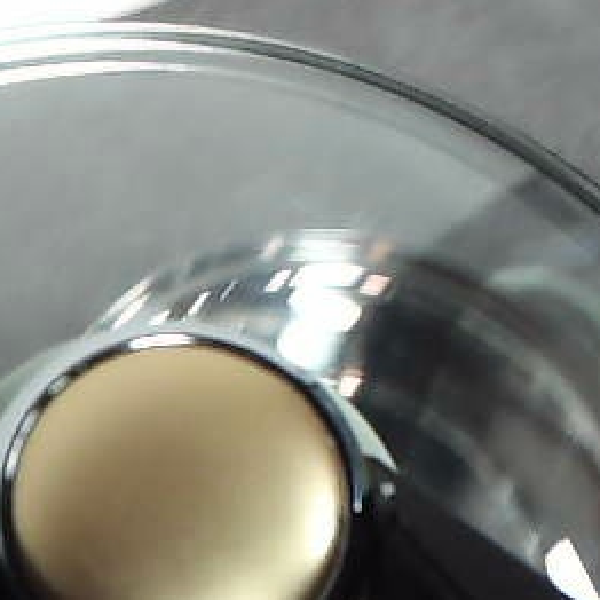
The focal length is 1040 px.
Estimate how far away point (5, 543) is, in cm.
10.6
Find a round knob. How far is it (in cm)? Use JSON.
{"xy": [182, 500], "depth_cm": 10.6}
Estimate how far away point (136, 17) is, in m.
0.790
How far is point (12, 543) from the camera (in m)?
0.105
